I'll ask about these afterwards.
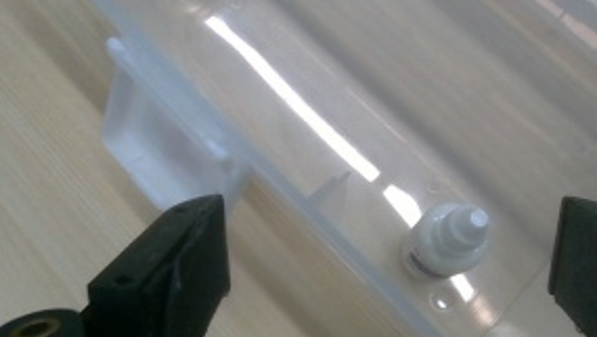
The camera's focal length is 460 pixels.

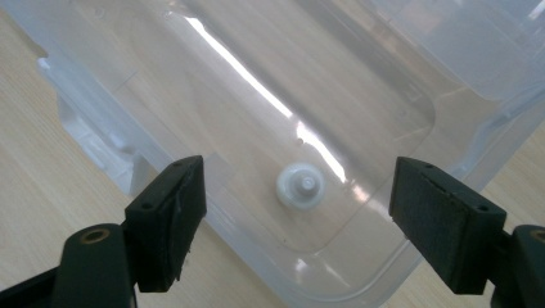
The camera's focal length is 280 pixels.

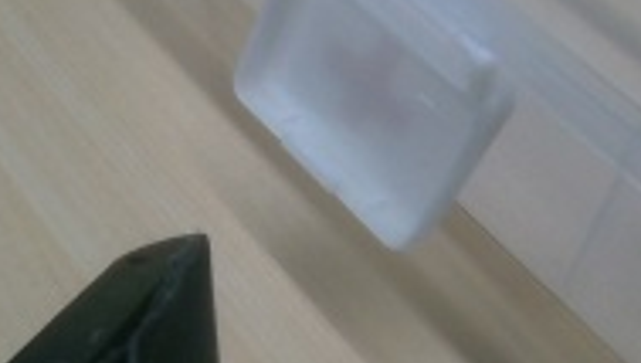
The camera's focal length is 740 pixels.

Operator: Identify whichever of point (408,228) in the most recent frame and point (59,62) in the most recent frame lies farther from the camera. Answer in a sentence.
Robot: Out of point (408,228) in the most recent frame and point (59,62) in the most recent frame, the one further from the camera is point (59,62) in the most recent frame.
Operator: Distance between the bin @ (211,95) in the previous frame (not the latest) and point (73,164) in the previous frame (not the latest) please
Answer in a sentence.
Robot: The distance from the bin @ (211,95) in the previous frame (not the latest) to point (73,164) in the previous frame (not the latest) is 12.7 centimeters.
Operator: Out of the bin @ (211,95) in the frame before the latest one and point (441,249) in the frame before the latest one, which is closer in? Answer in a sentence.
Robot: Comparing the bin @ (211,95) in the frame before the latest one and point (441,249) in the frame before the latest one, the smaller distance from the camera belongs to point (441,249) in the frame before the latest one.
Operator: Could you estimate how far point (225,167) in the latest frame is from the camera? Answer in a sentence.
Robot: The estimated depth of point (225,167) in the latest frame from the camera is 25.4 centimeters.
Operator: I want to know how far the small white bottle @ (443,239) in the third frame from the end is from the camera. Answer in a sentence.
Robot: The small white bottle @ (443,239) in the third frame from the end sits 17.1 centimeters from the camera.
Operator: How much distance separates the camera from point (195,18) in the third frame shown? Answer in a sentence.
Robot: Measured from the camera, point (195,18) in the third frame shown is 28.5 centimeters away.
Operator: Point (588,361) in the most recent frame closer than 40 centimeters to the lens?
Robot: yes
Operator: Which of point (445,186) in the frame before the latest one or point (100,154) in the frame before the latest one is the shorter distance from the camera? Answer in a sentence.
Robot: Measured from the camera, the closer of point (445,186) in the frame before the latest one and point (100,154) in the frame before the latest one is point (445,186) in the frame before the latest one.
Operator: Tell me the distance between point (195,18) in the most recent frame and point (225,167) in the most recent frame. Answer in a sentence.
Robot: Point (195,18) in the most recent frame and point (225,167) in the most recent frame are 6.5 centimeters apart.
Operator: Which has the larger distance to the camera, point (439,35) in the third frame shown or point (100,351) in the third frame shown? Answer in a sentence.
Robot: Of point (439,35) in the third frame shown and point (100,351) in the third frame shown, the more remote from the camera is point (439,35) in the third frame shown.
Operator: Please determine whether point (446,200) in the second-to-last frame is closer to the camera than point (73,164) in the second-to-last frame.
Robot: yes
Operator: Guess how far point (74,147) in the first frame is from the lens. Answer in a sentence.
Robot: From the lens, point (74,147) in the first frame is about 26.6 centimeters away.
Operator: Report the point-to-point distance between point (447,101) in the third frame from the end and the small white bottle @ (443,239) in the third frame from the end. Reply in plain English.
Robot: Straight-line distance, point (447,101) in the third frame from the end to the small white bottle @ (443,239) in the third frame from the end: 11.5 centimeters.
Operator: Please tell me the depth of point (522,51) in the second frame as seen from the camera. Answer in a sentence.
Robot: The range from the camera to point (522,51) in the second frame is 23.8 centimeters.
